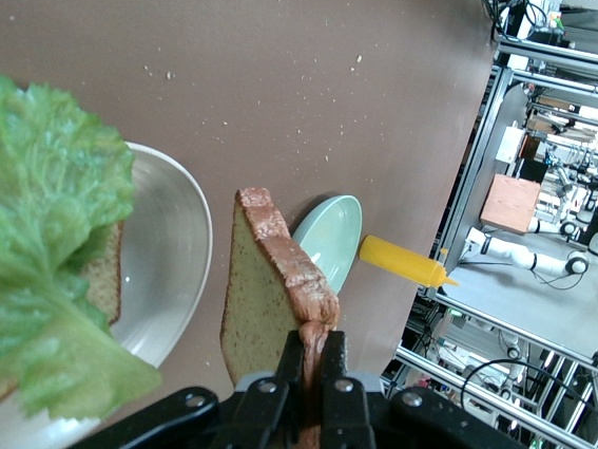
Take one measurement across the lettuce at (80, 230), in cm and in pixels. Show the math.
True size ≈ 13.0 cm
Edges: (80, 109), (80, 417)
Apparent size = 417 - 109 = 308 px
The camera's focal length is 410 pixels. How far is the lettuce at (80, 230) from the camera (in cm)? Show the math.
Depth = focal length · true size / apparent size = 410 · 13.0 / 308 = 17.3 cm
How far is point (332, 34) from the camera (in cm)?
41.0
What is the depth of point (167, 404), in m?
0.11
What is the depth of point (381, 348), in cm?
127.5
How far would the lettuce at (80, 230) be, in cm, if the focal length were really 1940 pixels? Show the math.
Depth = focal length · true size / apparent size = 1940 · 13.0 / 308 = 81.9 cm
